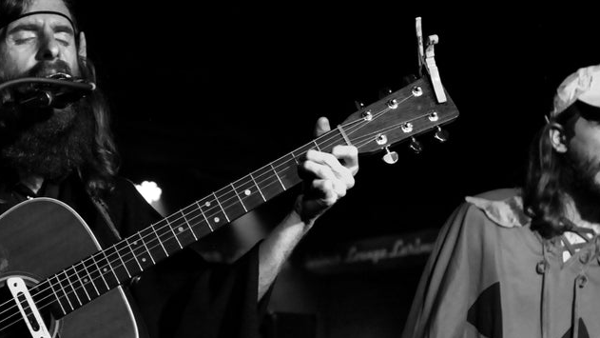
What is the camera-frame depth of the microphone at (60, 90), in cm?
210.5
